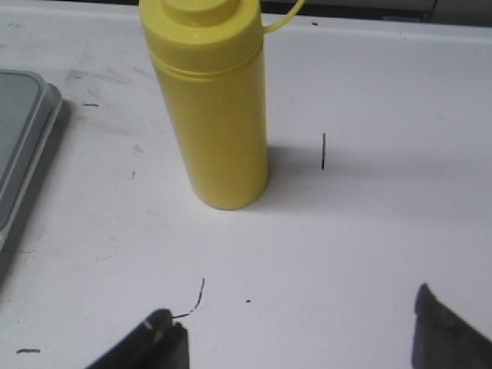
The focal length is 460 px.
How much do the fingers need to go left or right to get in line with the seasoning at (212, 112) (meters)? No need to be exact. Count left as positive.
0.05
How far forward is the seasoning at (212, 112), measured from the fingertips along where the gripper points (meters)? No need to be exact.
0.16
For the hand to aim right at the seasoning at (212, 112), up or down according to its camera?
up
